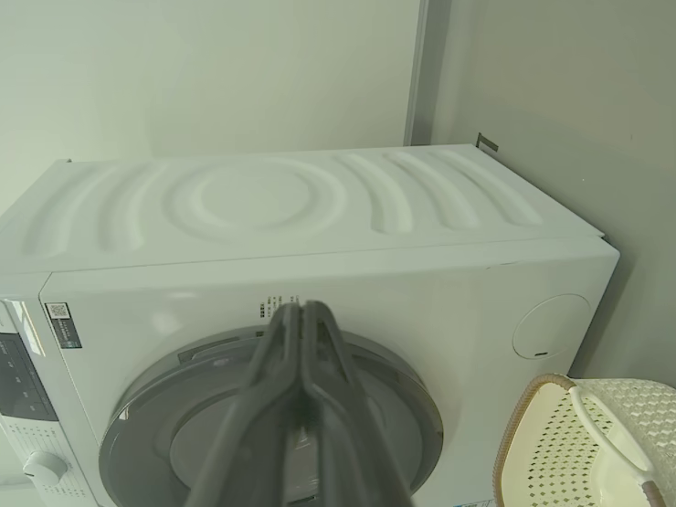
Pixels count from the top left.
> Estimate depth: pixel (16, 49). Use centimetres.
85.8 centimetres.
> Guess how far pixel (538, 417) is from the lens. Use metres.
0.598 metres.
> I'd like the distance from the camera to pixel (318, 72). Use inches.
39.6 inches.
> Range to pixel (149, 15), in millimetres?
884 millimetres.
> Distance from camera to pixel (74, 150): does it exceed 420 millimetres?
Yes.
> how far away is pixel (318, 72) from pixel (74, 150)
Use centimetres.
57.4 centimetres.
